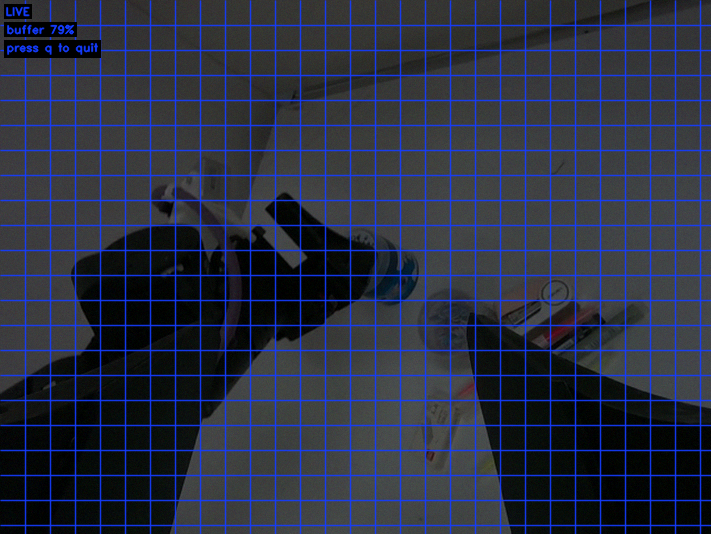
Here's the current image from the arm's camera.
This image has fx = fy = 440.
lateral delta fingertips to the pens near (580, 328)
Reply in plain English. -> Seen from the wrist camera, the pens near (580, 328) is offset from the fingertips by 180 mm to the right.
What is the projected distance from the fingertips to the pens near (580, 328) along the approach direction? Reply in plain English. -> Depth-wise, along the approach, the pens near (580, 328) lies in front of the fingers by 102 mm.
